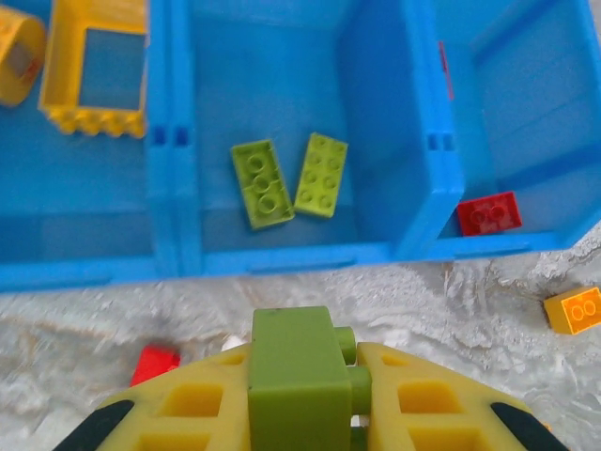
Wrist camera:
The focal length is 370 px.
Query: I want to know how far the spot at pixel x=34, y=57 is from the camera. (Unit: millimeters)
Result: 257 millimeters.
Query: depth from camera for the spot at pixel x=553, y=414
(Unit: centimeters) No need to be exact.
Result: 33 centimeters from the camera.
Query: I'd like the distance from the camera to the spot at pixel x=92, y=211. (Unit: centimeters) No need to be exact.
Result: Looks like 26 centimeters.
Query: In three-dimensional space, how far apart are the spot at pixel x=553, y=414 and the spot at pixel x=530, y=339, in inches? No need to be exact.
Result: Approximately 3 inches.
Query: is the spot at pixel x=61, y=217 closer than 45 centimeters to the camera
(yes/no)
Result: yes
